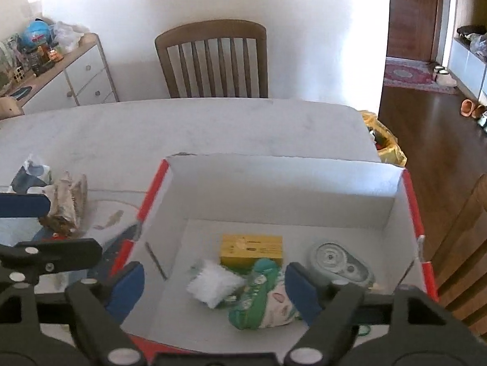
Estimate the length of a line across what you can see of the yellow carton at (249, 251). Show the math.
True span ≈ 6.8 cm
Edge pixels: (220, 251), (282, 251)
Span in the image = 282 − 220 = 62 px
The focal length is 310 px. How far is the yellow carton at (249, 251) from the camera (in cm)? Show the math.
Distance = focal length × true span / span in the image = 310 × 6.8 / 62 = 34.0 cm
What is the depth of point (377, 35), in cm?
101.2
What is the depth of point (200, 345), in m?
0.294
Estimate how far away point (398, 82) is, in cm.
205.2
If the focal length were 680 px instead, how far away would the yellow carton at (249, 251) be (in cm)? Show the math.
Distance = focal length × true span / span in the image = 680 × 6.8 / 62 = 74.6 cm
